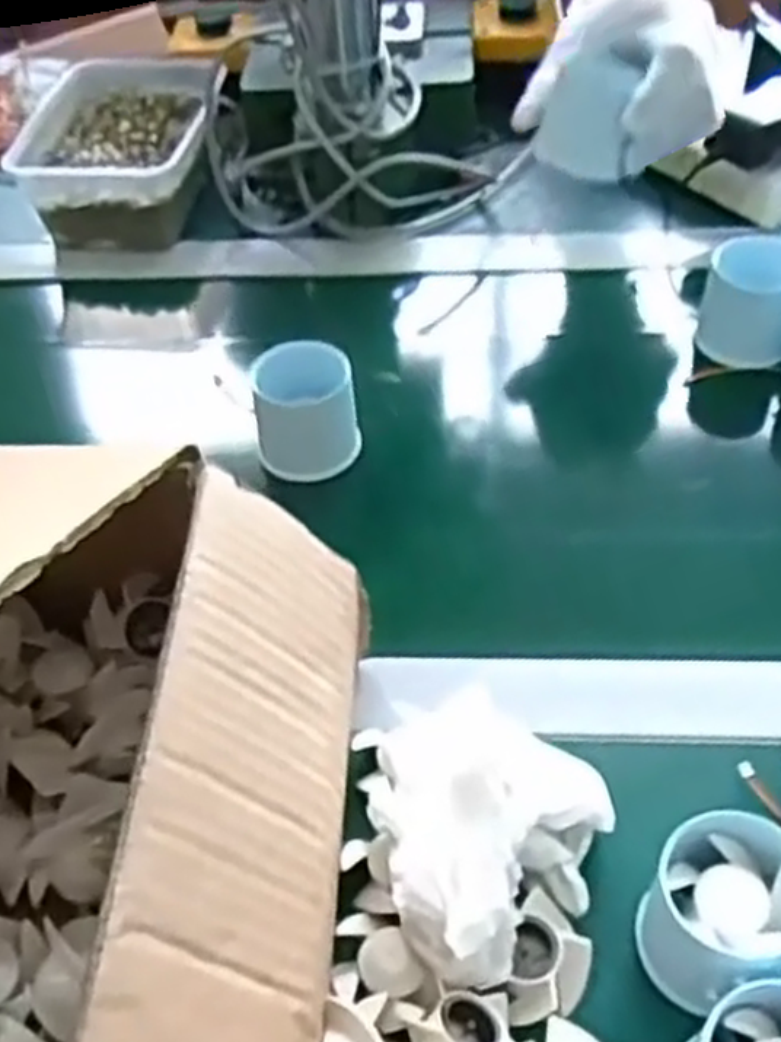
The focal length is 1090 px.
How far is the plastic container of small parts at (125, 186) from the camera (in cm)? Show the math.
Edge pixels: (0, 161), (206, 161)
True size: about 14.5 cm
Apparent size = 206 - 0 = 206 px
Distance from the camera = focal length * true size / apparent size = 1090 * 14.5 / 206 = 76.7 cm
